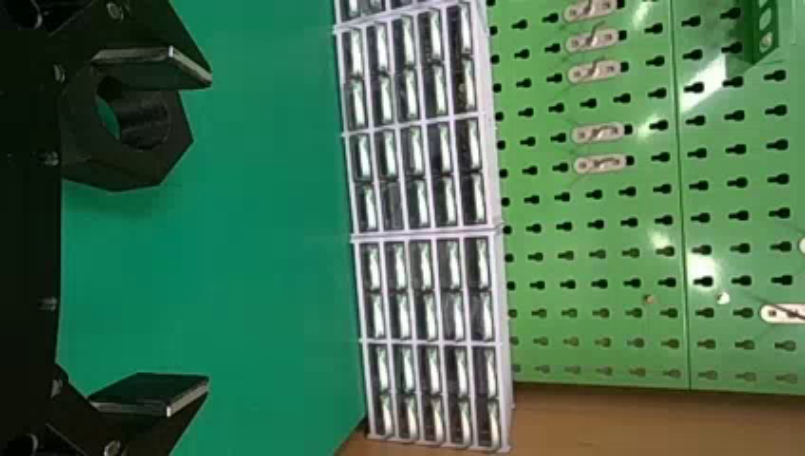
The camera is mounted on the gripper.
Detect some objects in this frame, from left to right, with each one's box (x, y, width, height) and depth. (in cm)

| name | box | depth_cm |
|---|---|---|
| white plastic drawer organizer | [334, 0, 179, 452] | 60.1 |
| green metal pegboard | [490, 0, 199, 388] | 67.1 |
| green metal pegboard | [674, 0, 131, 393] | 60.4 |

